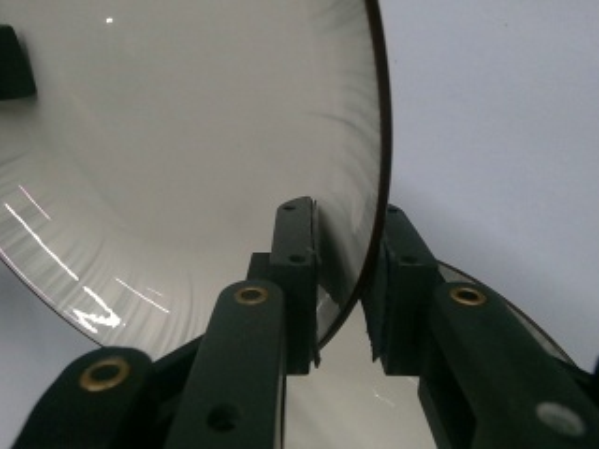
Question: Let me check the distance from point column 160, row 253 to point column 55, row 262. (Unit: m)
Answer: Just about 0.046 m.

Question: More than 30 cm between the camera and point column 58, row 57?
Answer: nope

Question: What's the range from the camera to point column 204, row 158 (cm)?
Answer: Around 14.2 cm.

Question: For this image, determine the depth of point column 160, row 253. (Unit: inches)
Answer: Roughly 6.6 in.

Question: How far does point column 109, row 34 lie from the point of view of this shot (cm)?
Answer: Maybe 13.8 cm.

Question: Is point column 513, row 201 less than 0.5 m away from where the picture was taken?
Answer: yep

